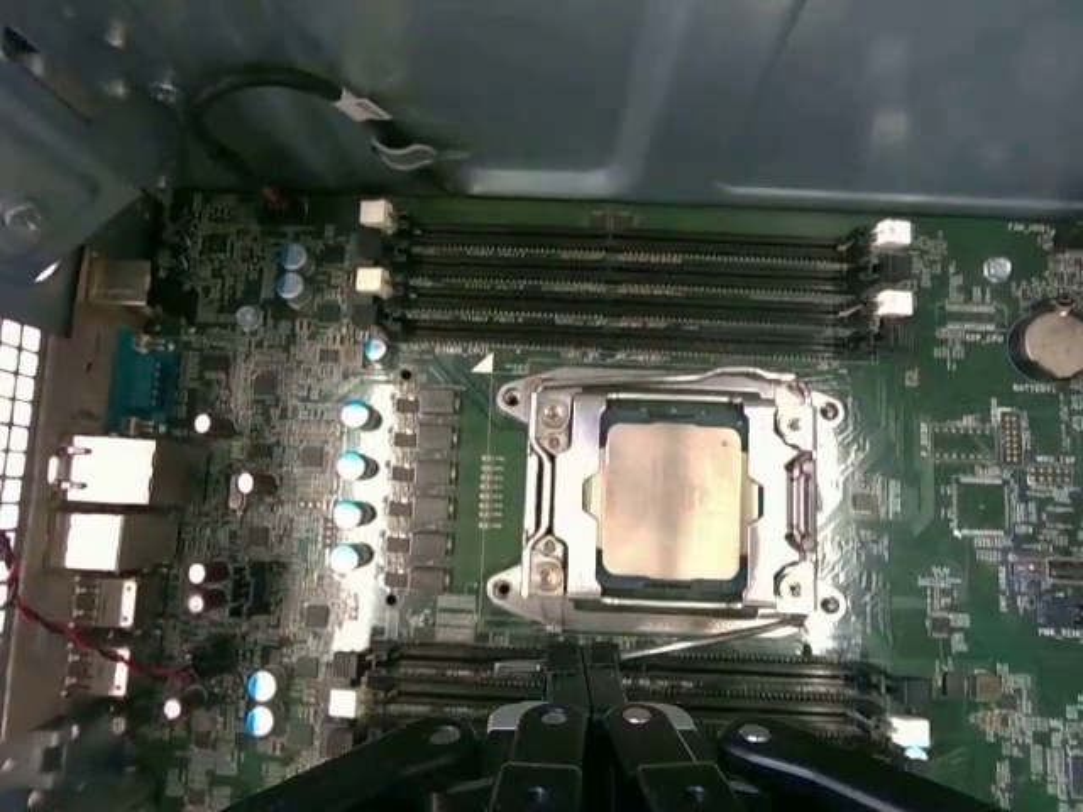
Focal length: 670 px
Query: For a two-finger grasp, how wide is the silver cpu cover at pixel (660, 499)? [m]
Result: about 0.082 meters
